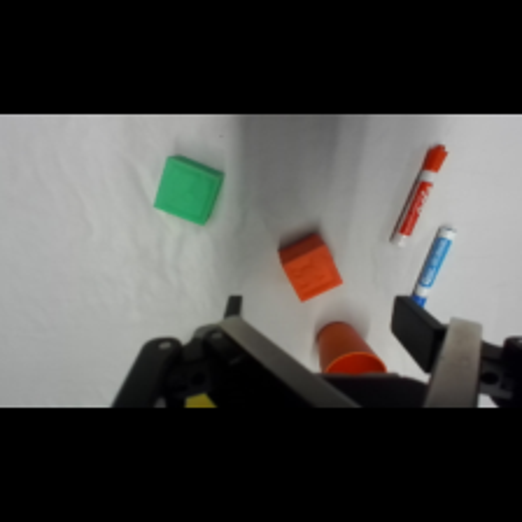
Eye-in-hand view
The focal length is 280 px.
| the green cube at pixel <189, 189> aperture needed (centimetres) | 5.7 |
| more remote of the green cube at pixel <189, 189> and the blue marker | blue marker |
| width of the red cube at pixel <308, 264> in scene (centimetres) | 5.7 |
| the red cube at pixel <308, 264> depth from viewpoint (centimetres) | 33.4 |
